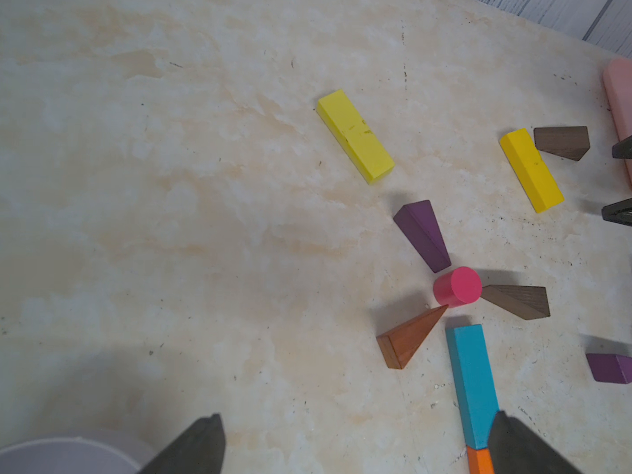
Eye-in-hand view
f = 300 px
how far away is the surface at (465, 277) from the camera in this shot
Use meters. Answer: about 0.238 m
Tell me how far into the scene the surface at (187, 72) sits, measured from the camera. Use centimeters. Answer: about 29.3 cm
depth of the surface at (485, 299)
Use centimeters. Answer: about 26.6 cm
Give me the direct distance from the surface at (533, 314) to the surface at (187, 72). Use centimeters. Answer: about 37.6 cm
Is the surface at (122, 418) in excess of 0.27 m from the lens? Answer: no
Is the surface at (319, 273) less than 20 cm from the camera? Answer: no
